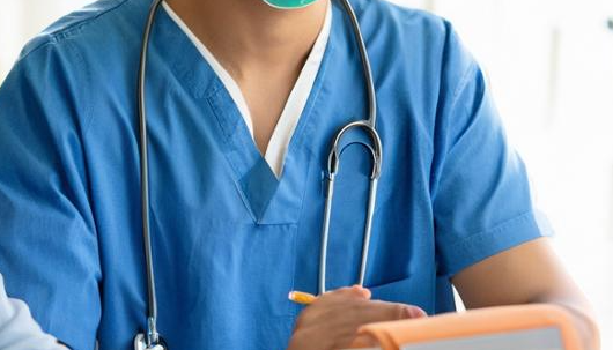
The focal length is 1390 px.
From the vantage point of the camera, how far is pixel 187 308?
1.66 metres

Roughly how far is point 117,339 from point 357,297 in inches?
13.3

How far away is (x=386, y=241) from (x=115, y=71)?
41 centimetres

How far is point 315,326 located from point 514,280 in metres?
0.39

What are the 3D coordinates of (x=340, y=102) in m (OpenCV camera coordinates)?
(0.04, -0.09, 1.76)

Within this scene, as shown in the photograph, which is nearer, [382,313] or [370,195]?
[382,313]

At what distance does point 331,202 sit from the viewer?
1712mm

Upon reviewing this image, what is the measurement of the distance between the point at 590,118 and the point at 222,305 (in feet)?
6.86

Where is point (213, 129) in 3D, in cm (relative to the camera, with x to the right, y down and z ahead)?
(-11, -5, 169)

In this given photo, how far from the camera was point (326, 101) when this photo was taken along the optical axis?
1751 millimetres

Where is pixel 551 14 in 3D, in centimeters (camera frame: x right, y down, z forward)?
(62, -41, 359)

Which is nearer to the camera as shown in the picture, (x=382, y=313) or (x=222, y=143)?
(x=382, y=313)

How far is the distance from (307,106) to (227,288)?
0.25 m

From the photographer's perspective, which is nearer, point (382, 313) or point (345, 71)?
point (382, 313)

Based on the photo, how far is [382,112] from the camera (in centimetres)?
177

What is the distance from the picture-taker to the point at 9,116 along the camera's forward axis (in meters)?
1.65

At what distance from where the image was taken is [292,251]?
67.0 inches

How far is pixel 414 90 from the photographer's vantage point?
1782 mm

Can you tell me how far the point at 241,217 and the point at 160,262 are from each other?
0.11 metres

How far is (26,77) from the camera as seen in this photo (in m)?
1.66

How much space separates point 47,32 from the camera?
171 centimetres
